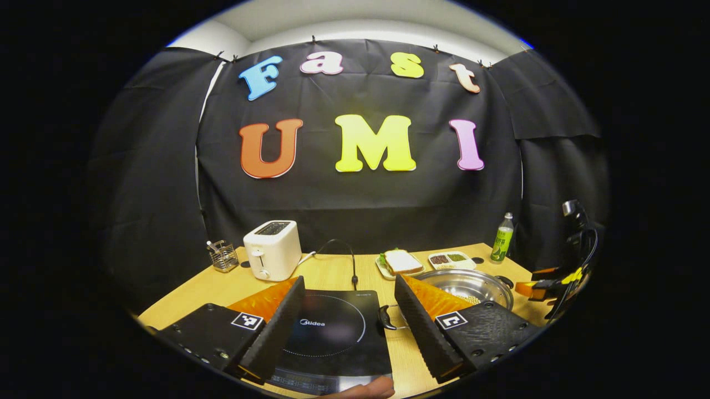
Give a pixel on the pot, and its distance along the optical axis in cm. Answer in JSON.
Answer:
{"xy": [471, 280], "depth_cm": 33.1}

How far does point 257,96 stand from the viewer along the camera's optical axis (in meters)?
0.64

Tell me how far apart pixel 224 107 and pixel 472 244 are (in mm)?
1484

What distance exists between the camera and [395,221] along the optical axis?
733 millimetres

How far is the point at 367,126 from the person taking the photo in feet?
2.34

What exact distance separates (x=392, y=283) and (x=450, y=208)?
18.76 inches

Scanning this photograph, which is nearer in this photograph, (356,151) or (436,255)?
(436,255)

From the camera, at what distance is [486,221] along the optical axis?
669 millimetres

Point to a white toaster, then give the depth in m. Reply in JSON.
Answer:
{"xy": [272, 257], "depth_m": 0.415}

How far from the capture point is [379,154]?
0.73 m

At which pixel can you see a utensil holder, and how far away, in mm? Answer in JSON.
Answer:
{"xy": [222, 256], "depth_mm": 417}

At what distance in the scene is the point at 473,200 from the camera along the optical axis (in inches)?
26.98

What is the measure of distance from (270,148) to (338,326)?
763 mm

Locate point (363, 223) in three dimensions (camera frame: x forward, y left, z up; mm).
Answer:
(728, -40, -102)

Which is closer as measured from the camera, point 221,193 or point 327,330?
point 327,330

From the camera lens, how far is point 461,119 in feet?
2.25

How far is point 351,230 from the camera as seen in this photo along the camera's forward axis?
73.0 centimetres

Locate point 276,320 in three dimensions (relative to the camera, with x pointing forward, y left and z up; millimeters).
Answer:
(69, 42, -73)

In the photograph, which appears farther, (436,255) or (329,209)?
(329,209)

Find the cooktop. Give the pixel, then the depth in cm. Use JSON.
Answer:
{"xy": [327, 326], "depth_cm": 24.4}

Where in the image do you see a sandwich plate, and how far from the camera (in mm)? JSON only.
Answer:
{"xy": [401, 261], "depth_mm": 511}

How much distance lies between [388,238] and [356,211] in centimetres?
19.1
